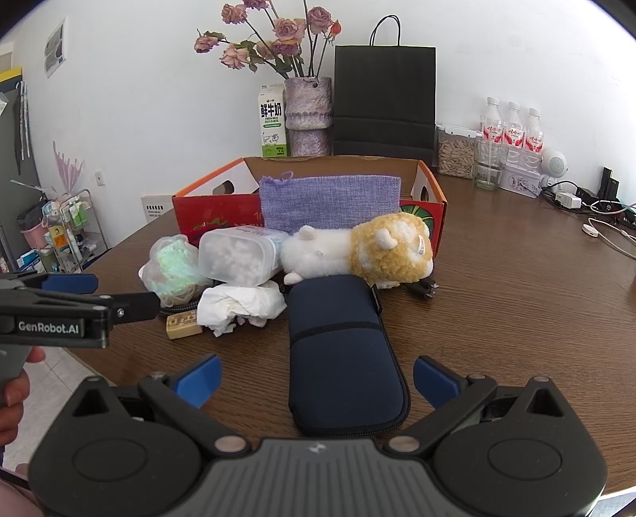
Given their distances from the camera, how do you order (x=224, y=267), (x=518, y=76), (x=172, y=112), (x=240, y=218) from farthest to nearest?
1. (x=172, y=112)
2. (x=518, y=76)
3. (x=240, y=218)
4. (x=224, y=267)

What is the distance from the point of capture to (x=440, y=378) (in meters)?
0.10

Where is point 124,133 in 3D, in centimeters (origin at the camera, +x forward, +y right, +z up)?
(101.9, -90.5, 71.8)

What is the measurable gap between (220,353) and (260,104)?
0.74 m

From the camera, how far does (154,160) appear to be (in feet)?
3.46

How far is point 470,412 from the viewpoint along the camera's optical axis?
0.218 ft

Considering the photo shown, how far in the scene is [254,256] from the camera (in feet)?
0.80

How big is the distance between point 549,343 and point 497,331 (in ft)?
0.19

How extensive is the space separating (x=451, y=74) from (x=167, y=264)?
0.80 m

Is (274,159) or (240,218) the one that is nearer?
(240,218)

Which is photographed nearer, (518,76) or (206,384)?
(206,384)

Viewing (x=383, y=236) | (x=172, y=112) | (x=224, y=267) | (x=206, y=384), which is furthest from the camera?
(x=172, y=112)

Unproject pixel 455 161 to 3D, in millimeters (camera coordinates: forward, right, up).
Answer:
(620, 333, 308)

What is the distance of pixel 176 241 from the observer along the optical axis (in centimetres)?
23.8

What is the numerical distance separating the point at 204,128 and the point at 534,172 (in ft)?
3.44

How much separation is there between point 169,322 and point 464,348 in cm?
25.1

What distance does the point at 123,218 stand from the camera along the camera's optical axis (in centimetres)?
132.9

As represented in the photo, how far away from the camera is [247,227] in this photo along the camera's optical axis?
292mm

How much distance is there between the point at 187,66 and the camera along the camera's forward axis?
770 mm

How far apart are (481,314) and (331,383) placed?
166 millimetres

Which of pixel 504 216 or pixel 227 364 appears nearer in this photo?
pixel 227 364

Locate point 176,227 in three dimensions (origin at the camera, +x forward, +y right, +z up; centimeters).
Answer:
(43.9, -23.3, 9.8)

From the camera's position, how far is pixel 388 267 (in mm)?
213
